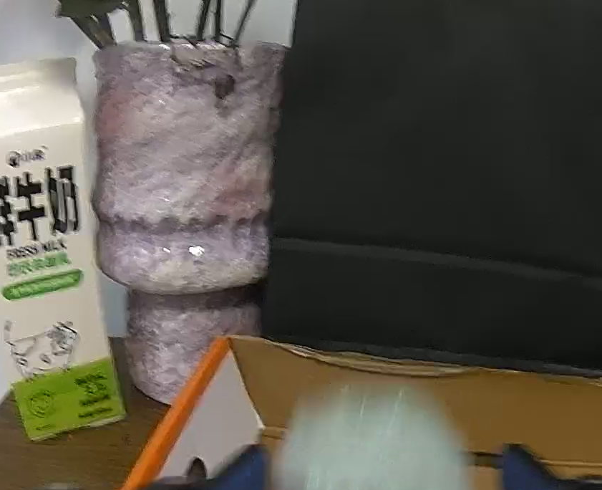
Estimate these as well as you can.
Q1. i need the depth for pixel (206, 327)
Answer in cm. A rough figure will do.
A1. 34 centimeters

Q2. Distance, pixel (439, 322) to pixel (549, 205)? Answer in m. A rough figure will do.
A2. 0.10 meters

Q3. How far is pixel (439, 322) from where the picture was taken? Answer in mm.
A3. 311 millimeters

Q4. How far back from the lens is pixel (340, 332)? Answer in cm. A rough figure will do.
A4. 32 centimeters

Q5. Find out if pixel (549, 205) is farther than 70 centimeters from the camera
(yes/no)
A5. No

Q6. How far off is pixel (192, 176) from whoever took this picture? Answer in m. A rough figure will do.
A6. 0.29 meters

